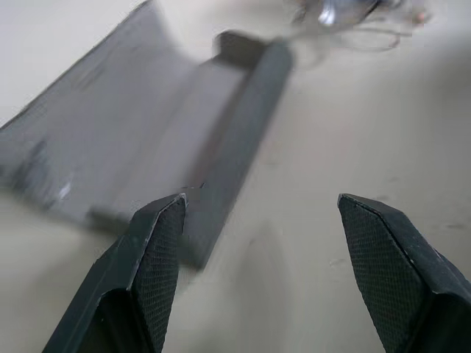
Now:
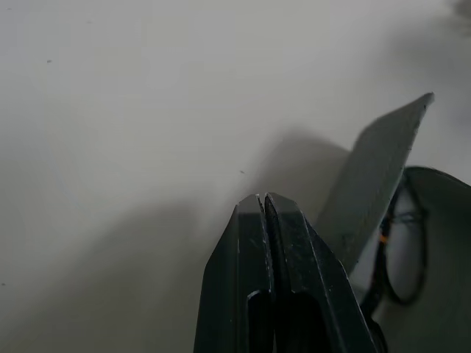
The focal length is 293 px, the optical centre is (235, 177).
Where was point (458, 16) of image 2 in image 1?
out of view
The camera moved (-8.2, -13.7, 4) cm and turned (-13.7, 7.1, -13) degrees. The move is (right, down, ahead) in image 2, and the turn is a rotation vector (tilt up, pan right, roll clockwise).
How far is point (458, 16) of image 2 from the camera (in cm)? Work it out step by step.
Match in image 1: out of view, so can't triangulate
Depth ≈ 22.0 cm
